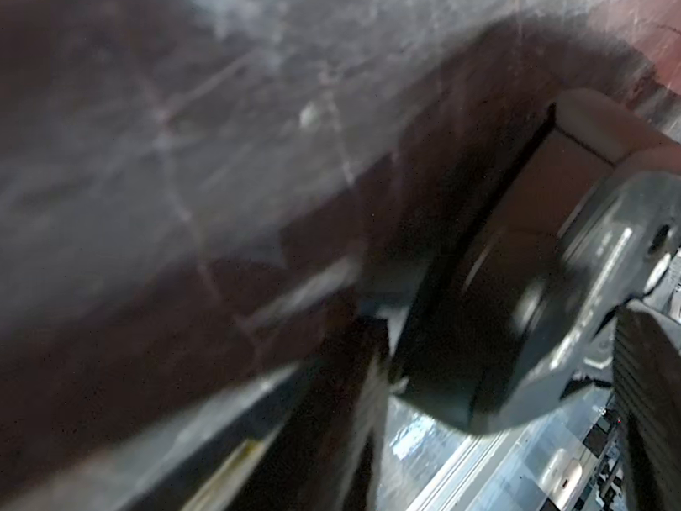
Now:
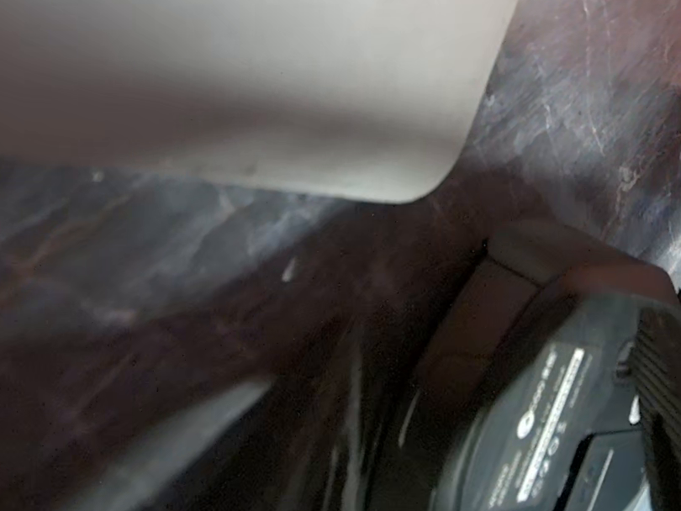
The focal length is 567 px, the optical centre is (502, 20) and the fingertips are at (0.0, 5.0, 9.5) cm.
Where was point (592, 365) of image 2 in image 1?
[633, 242]
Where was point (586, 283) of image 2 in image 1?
[649, 162]
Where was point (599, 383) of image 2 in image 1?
[633, 260]
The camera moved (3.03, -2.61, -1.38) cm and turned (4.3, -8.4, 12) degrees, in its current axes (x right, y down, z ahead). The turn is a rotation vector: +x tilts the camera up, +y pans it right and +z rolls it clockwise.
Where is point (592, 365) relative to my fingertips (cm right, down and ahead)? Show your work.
Match in image 1: (633, 242)
Lens distortion: small
Corrected for the turn = (633, 242) rotated by (-4.3, 8.4, -12) degrees = (783, 261)
Parallax in x = 783 − 592 = 191 px
Pixels from centre = 783 − 502 = 281 px
Depth = (focal length × move right − pixels from centre × move ahead) ÷ parallax = (567 × 3.03 − 281 × (-1.38)) ÷ 191 = (1718.01 − (-387.78)) ÷ 191 = 2105.79 ÷ 191 = 11.0 cm
Right of the camera ≈ 1.7 cm
Down from the camera ≈ 6.3 cm
From the fingertips = (right, down, depth) − fingertips = (1.7, 6.3, 11.0) − (0.0, 5.0, 9.5) = (1.7, 1.3, 1.5) cm
Between the fingers? maybe
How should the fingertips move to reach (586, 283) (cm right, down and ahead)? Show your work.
Match in image 1: (649, 162)
Lens distortion: small
Corrected for the turn = (649, 162) rotated by (-4.3, 8.4, -12) degrees = (779, 171)
Parallax in x = 779 − 586 = 193 px
Pixels from centre = 779 − 502 = 277 px
Depth = (focal length × move right − pixels from centre × move ahead) ÷ parallax = (567 × 3.03 − 277 × (-1.38)) ÷ 193 = (1718.01 − (-382.26)) ÷ 193 = 2100.27 ÷ 193 = 10.9 cm
Right of the camera ≈ 1.6 cm
Down from the camera ≈ 4.7 cm
From the fingertips = (right, down, depth) − fingertips = (1.6, 4.7, 10.9) − (0.0, 5.0, 9.5) = (1.6, -0.3, 1.4) cm
Between the fingers? maybe
